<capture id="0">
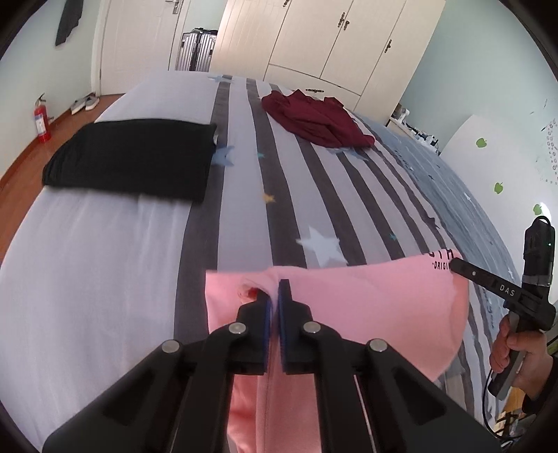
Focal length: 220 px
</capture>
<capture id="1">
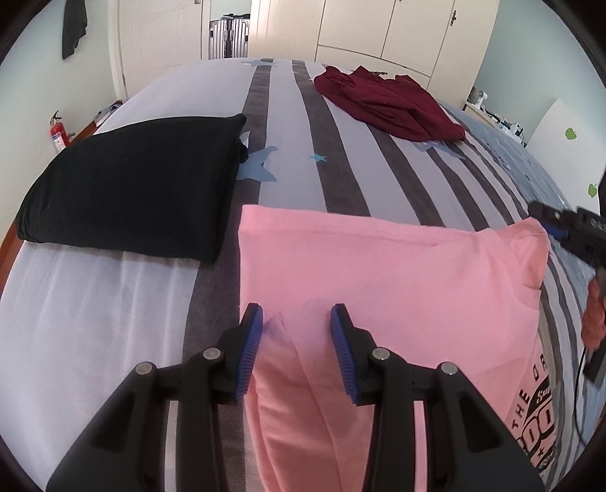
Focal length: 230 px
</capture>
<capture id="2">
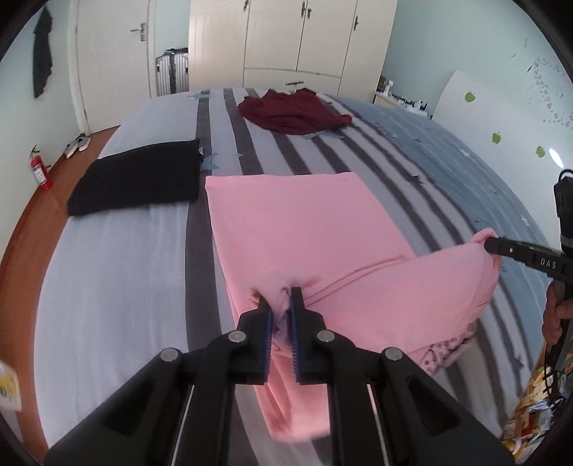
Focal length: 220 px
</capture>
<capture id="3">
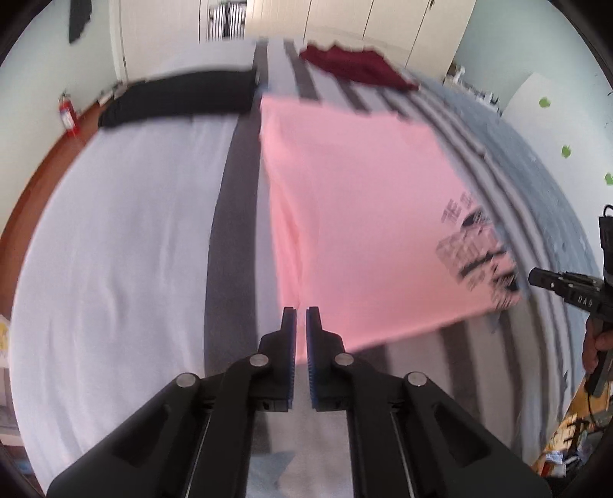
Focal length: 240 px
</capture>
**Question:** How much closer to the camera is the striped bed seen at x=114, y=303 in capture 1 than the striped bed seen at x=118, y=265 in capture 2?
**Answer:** 11.8 cm

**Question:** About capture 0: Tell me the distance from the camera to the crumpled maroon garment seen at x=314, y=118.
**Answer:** 48.4 cm

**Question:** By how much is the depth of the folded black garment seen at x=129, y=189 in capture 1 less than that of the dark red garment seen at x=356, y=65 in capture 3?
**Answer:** 30.9 cm

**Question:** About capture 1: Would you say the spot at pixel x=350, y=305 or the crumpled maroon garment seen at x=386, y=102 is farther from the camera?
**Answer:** The crumpled maroon garment seen at x=386, y=102

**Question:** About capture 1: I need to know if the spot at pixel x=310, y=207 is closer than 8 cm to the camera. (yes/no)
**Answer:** No

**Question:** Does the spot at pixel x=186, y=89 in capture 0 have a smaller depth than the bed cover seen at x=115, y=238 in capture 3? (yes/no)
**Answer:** No

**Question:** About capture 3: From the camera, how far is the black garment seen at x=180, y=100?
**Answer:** 27.7 cm

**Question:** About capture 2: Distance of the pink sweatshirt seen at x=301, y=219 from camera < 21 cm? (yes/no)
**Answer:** No

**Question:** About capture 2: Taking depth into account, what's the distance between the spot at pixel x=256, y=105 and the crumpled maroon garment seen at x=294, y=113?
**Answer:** 12.7 cm

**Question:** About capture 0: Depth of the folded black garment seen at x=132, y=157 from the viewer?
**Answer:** 23.1 cm

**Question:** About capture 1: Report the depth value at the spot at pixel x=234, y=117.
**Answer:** 22.3 cm

